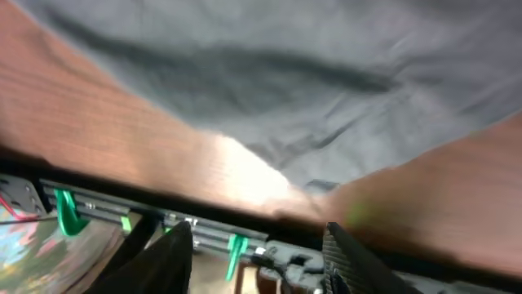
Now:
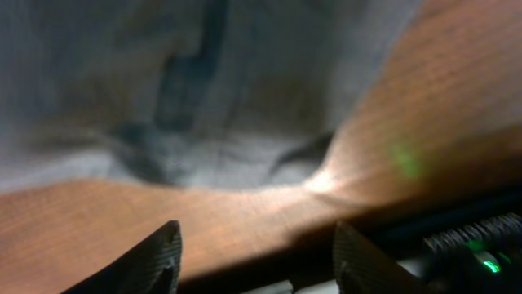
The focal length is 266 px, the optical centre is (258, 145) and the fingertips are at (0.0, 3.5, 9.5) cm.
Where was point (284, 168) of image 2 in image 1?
[311, 185]
